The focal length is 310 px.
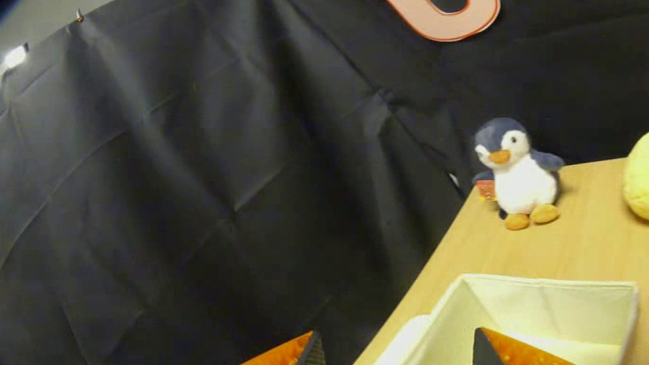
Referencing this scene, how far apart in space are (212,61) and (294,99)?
30.2 cm

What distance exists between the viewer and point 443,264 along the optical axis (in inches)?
23.47

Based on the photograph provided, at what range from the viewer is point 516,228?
489 millimetres

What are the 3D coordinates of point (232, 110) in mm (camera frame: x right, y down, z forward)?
(-268, -235, 846)

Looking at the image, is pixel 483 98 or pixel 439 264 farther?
pixel 483 98

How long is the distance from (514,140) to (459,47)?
373mm

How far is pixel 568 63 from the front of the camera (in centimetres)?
45.4

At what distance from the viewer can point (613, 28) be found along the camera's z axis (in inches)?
12.44

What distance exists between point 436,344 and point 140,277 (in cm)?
71.7

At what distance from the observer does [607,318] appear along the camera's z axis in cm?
16.4

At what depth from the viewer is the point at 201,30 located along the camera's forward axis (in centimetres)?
84.1

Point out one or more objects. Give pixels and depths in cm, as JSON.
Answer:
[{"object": "cream storage box", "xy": [537, 305], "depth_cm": 22.1}, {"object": "toy penguin", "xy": [520, 172], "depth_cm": 45.6}]

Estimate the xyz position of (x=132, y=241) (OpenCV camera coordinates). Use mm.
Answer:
(-500, 150, 672)

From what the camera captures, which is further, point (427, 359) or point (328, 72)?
point (328, 72)

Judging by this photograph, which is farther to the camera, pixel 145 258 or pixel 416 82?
pixel 416 82

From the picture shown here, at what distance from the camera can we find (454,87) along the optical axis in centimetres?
75.8

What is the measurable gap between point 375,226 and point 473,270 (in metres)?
0.448

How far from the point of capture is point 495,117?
72.4 centimetres
